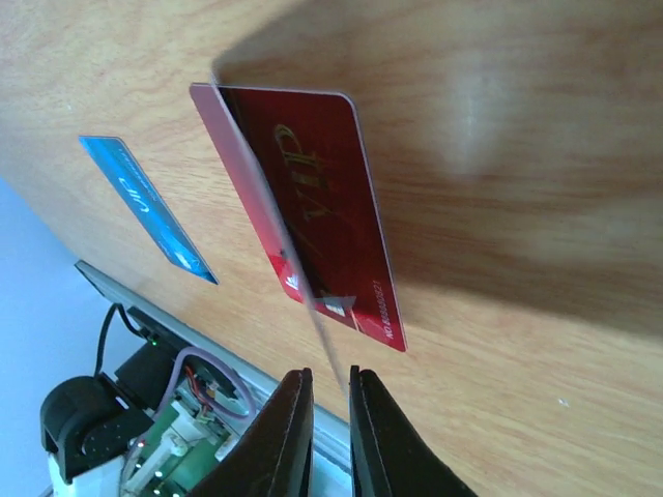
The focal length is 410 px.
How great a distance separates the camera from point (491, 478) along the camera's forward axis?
0.15m

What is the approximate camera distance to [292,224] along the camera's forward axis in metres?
0.12

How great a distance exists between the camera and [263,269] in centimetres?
15.9

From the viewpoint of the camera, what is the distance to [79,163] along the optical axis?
22.9cm

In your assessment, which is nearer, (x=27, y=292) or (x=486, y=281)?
(x=486, y=281)

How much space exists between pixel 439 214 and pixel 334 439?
0.23 meters

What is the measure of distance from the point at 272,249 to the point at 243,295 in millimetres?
68

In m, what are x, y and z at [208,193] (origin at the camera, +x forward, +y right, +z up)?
(0.143, -0.042, 0.018)

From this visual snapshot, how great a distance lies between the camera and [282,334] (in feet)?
0.66

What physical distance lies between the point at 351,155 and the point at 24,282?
0.71 meters

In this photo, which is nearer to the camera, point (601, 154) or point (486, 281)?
point (601, 154)

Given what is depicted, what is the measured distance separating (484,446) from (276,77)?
0.14 meters

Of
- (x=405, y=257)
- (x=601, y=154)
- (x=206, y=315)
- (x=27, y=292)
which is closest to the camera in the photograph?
(x=601, y=154)

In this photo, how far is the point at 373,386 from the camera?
3.17 inches

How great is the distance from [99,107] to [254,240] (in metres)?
0.08

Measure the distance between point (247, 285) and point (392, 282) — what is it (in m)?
0.09

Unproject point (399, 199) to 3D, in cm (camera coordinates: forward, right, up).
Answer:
(8.4, 1.5, 0.9)

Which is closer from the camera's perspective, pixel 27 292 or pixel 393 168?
pixel 393 168

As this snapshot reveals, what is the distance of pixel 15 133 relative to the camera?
0.927 ft

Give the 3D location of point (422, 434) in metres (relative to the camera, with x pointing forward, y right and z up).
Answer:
(0.171, 0.040, -0.080)

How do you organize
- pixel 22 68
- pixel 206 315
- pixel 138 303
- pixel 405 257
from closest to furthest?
pixel 405 257 < pixel 22 68 < pixel 206 315 < pixel 138 303

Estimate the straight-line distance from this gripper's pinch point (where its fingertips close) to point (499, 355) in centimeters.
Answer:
4.2

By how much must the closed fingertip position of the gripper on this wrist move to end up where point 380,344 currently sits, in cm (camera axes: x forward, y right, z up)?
(4.1, 1.7, 0.1)

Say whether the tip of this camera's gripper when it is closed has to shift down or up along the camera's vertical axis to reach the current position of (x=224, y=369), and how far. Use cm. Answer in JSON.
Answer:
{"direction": "down", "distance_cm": 7.3}

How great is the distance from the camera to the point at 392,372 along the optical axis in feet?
0.48

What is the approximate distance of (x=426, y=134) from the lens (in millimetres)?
69

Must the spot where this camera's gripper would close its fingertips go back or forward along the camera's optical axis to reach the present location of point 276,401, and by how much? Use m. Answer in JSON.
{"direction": "back", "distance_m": 0.020}
